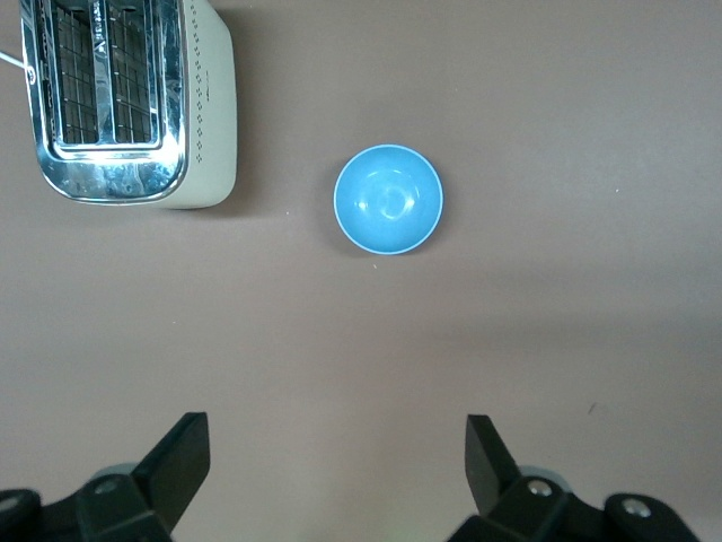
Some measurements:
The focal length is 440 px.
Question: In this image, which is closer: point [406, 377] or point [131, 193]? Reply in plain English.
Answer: Closer: point [131, 193]

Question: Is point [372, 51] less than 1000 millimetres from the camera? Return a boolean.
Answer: true

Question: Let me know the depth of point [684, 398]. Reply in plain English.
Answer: About 617 millimetres from the camera.

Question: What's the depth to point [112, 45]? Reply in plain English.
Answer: Point [112, 45] sits about 422 millimetres away.

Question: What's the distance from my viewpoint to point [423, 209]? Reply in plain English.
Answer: Roughly 565 millimetres.

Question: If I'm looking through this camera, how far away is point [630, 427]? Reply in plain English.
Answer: It's about 624 millimetres away.

